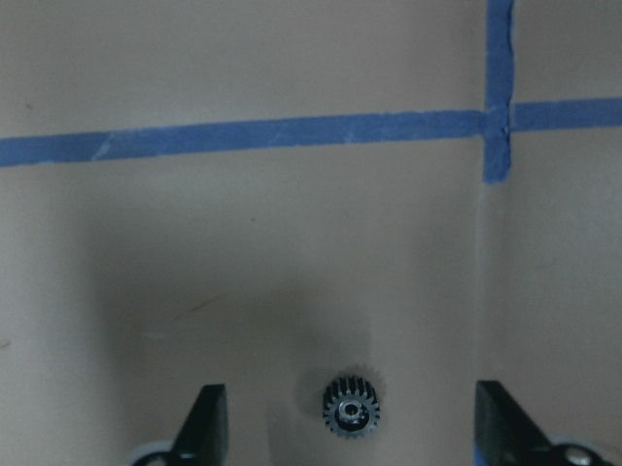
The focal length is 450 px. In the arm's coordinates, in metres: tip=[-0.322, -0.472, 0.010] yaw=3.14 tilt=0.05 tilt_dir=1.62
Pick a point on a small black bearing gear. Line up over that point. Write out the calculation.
Small black bearing gear: pixel (351, 407)
Spot straight below the gripper: (345, 371)
Offset right in the picture ≈ 0.002 m
Offset up in the picture ≈ -0.013 m
Picture right, in the arm's axes = (cos(yaw), sin(yaw)) = (cos(3.14), sin(3.14)) = (-1.000, 0.002)
Picture up, in the arm's axes = (-sin(yaw), cos(yaw)) = (-0.002, -1.000)
Move = offset right × picture right + offset up × picture up = 0.002 × (-1.000, 0.002) + (-0.013) × (-0.002, -1.000) = (-0.002, 0.013) m
New position = tip + move = (-0.322, -0.472) + (-0.002, 0.013) = (-0.324, -0.459) m
Distance to move = √((-0.002)² + 0.013²) = 0.013 m
Lined up before the move (within 0.02 m)? 0.013 < 0.02, so yes
